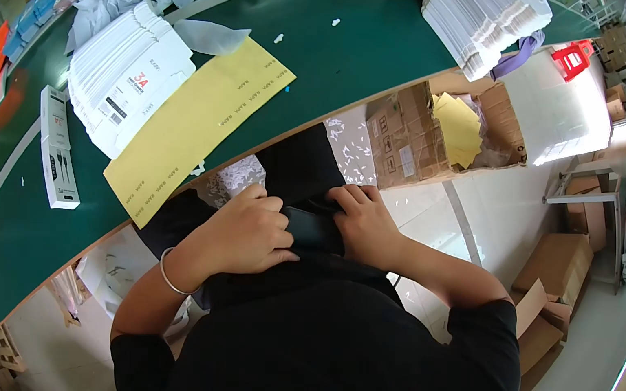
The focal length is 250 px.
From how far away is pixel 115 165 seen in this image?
293 millimetres

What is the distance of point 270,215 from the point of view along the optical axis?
29.9 cm

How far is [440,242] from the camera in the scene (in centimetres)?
114.8

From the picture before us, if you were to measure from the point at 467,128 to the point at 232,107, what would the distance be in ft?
2.798

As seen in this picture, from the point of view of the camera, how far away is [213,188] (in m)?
1.027

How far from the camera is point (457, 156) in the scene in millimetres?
850

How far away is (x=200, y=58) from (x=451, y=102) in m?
0.880

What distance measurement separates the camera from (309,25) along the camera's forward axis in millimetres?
349

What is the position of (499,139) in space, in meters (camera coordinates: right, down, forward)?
(0.736, -0.216, 0.762)

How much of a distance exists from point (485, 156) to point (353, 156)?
58.6 cm

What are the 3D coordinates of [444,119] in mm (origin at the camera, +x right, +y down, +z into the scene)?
(515, -296, 851)

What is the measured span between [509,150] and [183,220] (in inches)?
43.11

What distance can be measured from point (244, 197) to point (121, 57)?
29.0 cm

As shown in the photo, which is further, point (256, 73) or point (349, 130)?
point (349, 130)

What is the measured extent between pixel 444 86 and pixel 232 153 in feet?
2.882

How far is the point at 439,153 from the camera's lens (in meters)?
0.630

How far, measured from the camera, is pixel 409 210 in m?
1.150

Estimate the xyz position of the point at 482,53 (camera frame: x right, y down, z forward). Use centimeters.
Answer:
(30.9, -25.6, 31.9)

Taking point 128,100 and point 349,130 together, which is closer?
point 128,100

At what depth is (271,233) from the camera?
0.916 ft
